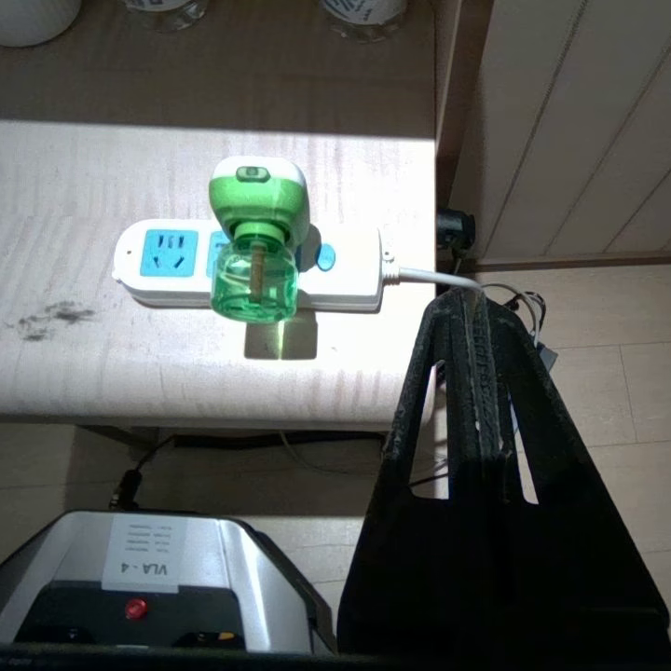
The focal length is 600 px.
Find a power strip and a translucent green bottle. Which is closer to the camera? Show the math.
Power strip: at (165, 254), depth ≈ 38.0 cm
Translucent green bottle: at (255, 184), depth ≈ 31.5 cm
Comparison: 31.5 < 38.0
Answer: translucent green bottle
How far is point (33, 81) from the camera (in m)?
0.45
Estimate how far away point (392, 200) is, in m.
0.42
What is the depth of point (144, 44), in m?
0.47
